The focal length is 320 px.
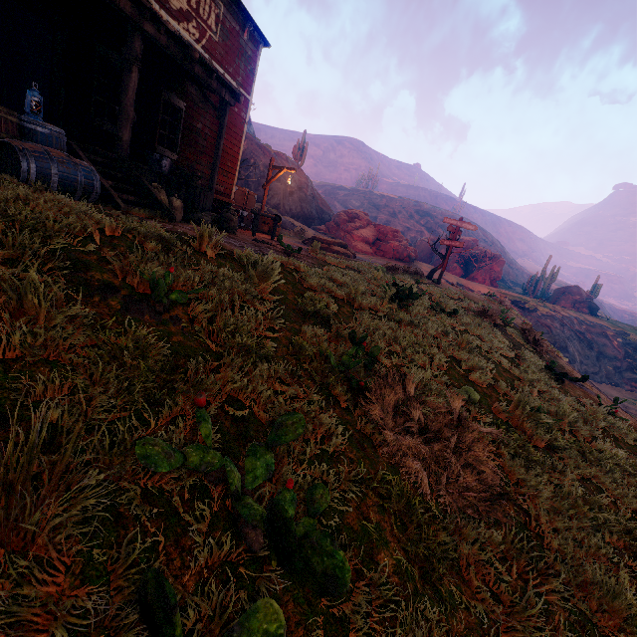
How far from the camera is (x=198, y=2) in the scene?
9.40m

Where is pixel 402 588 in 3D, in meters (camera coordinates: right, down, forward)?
(0.44, 1.40, 1.65)

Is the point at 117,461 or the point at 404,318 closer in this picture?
the point at 117,461

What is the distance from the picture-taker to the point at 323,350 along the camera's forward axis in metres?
3.20

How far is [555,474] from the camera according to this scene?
342cm

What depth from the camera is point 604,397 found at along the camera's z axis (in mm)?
8891

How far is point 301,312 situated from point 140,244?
1.97 m

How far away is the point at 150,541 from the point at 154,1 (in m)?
12.0

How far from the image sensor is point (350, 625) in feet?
4.61

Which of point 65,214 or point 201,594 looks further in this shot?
point 65,214

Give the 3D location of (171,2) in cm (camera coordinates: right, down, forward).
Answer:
(-398, -857, 864)

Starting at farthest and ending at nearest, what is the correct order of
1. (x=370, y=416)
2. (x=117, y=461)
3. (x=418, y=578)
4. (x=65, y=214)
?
(x=65, y=214), (x=370, y=416), (x=418, y=578), (x=117, y=461)

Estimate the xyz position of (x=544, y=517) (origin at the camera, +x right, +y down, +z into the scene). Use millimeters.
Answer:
(1870, 1640, 2631)

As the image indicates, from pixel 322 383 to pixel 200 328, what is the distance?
3.89 feet

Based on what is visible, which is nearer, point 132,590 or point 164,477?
point 132,590

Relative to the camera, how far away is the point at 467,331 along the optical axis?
24.0ft

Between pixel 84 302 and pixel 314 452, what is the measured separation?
185 cm

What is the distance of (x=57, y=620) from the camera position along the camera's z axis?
1.02 meters

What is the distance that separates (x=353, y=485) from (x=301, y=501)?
462 millimetres

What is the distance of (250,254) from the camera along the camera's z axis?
15.4ft

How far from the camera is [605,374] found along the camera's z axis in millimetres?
29375

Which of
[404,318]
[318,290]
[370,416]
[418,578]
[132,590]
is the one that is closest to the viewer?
[132,590]

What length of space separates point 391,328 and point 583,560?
3.23m
